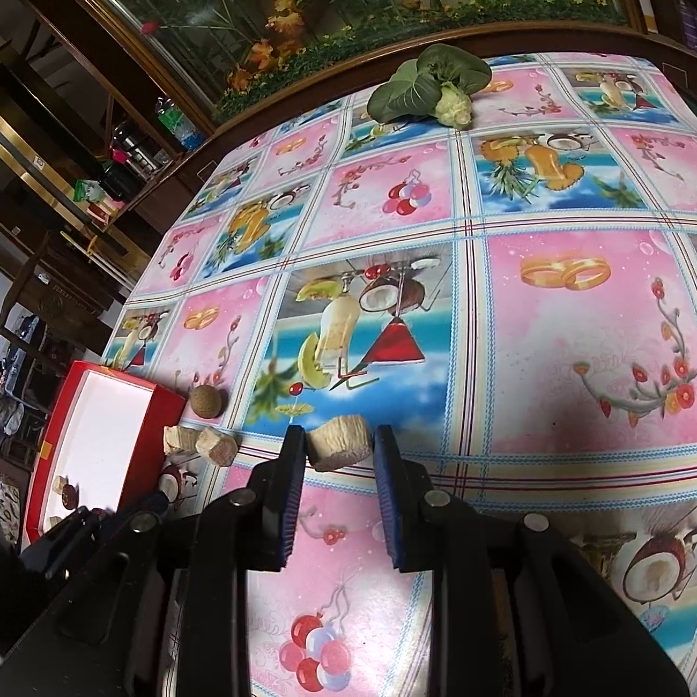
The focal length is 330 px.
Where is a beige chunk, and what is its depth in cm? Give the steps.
Pixel: (341, 441)
Opposite edges: (312, 449), (370, 434)
Apparent span = √((370 − 312)² + (449 − 434)²) = 60 px
Actual span ≈ 2.1 cm
Distance from the camera = focal length × actual span / apparent span = 330 × 2.1 / 60 = 11.6 cm
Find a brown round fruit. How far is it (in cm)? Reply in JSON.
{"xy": [71, 495], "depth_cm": 24.5}
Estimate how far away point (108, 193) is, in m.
1.264
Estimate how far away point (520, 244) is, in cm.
16.2
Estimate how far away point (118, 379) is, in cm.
28.5
